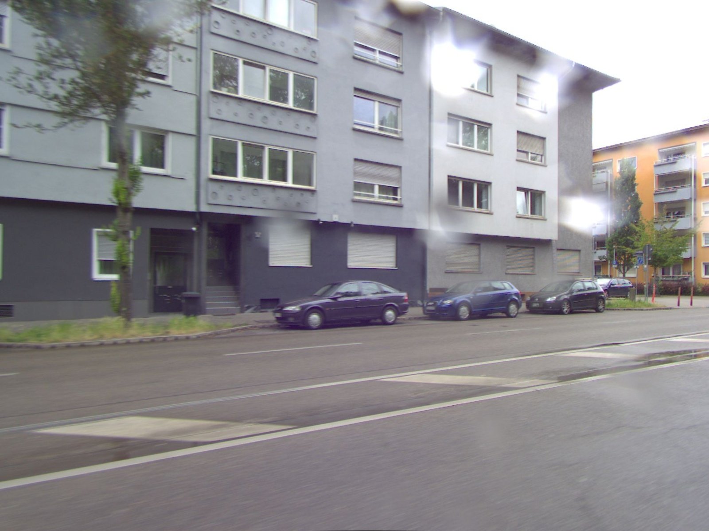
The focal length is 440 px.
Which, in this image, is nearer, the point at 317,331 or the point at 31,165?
the point at 317,331

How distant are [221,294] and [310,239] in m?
4.02

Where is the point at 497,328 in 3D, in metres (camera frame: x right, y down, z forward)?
(3.76, 1.59, 11.30)

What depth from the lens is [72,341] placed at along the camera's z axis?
9.60 meters

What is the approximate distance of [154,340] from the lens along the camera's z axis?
10153 mm

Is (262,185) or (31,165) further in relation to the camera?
(262,185)

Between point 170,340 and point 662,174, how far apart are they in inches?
2009

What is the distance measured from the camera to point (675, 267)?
42.2 meters

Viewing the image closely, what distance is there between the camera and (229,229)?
17.3 meters

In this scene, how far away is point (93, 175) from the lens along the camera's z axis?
1376 cm

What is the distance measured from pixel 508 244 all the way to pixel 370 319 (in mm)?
12150

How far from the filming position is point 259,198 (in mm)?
16280

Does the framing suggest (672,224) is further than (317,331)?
Yes

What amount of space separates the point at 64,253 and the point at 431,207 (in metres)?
14.3

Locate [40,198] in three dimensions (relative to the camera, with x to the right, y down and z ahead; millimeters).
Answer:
(-9271, -1897, 13302)

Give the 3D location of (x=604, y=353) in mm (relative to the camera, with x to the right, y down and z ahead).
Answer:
(4516, 1533, 7686)

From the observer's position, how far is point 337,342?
29.1 feet

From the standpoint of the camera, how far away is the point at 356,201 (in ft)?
60.1

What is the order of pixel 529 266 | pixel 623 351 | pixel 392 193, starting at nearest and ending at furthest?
pixel 623 351 < pixel 392 193 < pixel 529 266

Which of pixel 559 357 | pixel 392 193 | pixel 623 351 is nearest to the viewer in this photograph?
pixel 559 357

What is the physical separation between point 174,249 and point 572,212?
878 inches

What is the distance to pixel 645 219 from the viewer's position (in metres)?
36.0

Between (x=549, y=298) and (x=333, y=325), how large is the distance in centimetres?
1053
